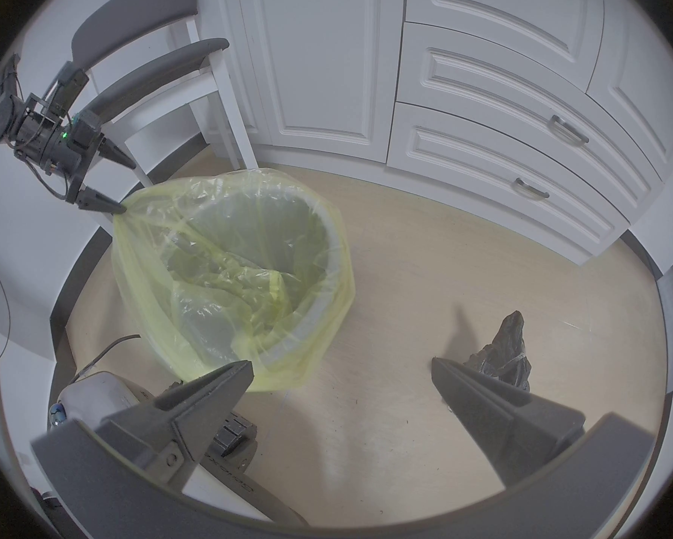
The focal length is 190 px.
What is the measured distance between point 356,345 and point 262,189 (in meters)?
0.313

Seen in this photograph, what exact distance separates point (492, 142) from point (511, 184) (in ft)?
0.421

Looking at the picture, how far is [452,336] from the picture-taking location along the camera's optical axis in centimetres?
35.8

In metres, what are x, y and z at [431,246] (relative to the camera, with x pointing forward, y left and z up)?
(0.467, -0.244, 0.057)

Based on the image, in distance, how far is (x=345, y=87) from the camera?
1.179 feet

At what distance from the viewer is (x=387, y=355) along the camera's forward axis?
13.80 inches

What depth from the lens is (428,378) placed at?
0.322 metres

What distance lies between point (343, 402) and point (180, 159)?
4.002 ft

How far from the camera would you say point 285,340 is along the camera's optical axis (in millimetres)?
143

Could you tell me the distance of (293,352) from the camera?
0.467 ft

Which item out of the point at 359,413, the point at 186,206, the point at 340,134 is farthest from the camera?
the point at 340,134

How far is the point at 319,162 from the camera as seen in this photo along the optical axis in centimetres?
60.1

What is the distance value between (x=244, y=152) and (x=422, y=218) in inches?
18.87

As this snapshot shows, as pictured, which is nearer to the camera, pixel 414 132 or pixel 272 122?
pixel 414 132

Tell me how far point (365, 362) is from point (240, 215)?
0.328 m

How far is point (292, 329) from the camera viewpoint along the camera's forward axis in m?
0.147

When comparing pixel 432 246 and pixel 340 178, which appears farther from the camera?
pixel 340 178

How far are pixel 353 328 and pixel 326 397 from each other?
0.462 ft

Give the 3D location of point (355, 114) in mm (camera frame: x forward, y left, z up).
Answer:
(416, -49, 394)

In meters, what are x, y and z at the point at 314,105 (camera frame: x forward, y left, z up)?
(0.429, 0.061, 0.441)

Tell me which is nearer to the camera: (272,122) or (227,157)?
(272,122)

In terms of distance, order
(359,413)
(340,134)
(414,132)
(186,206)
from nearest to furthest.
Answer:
(186,206), (359,413), (414,132), (340,134)

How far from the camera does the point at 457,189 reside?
0.473 m
